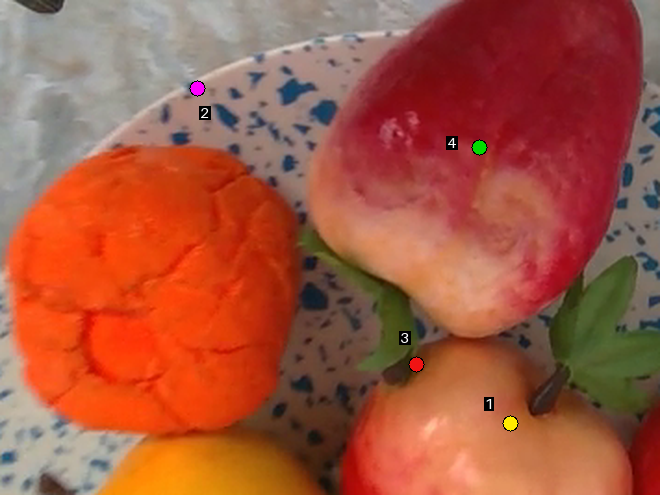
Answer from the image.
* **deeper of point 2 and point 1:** point 2
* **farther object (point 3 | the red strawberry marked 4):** point 3
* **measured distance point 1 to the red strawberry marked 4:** 5 cm
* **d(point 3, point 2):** 8 cm
